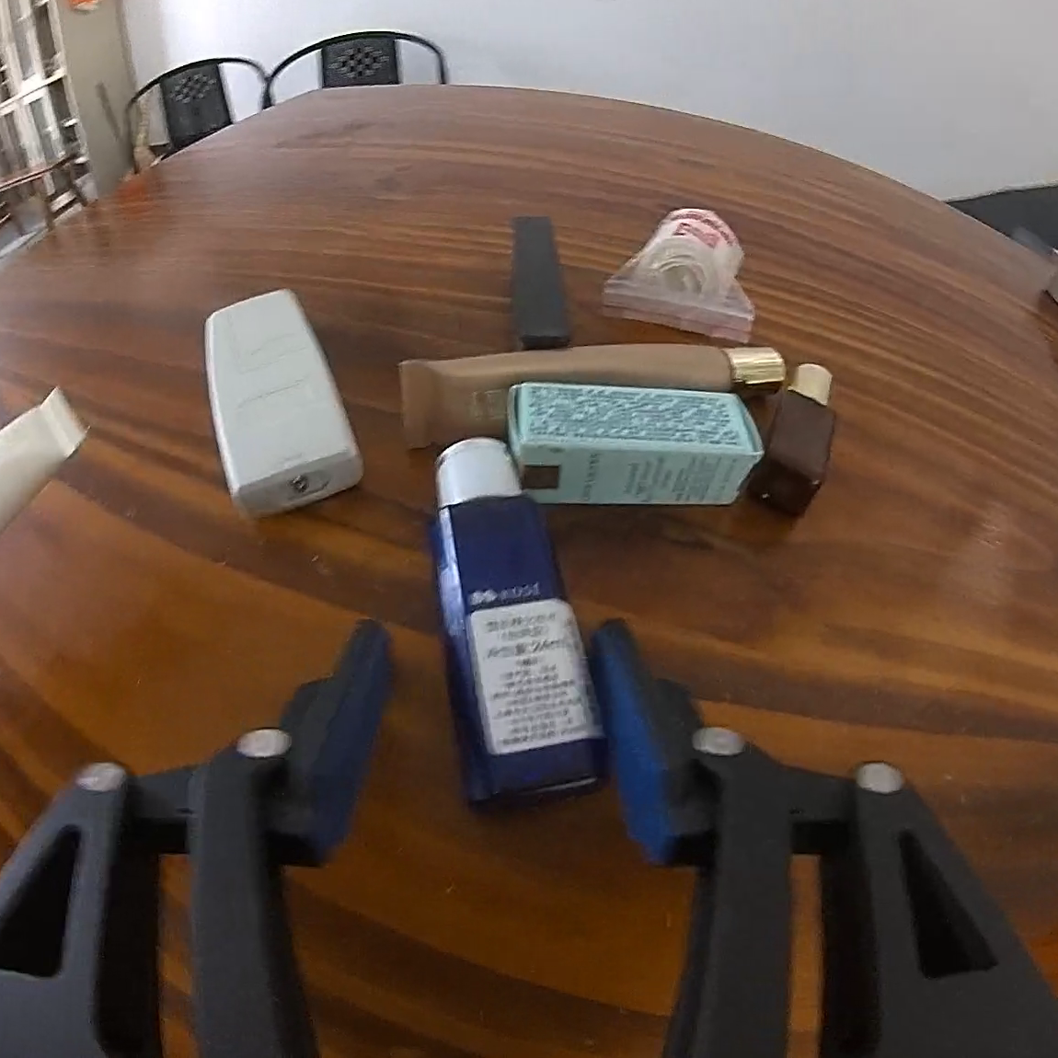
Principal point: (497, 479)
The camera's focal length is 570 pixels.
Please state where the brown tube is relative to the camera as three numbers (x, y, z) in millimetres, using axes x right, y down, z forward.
[39, -37, 160]

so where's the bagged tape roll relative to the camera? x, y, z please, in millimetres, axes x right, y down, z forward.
[74, -84, 192]

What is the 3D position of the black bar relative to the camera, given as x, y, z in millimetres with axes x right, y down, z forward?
[16, -68, 179]

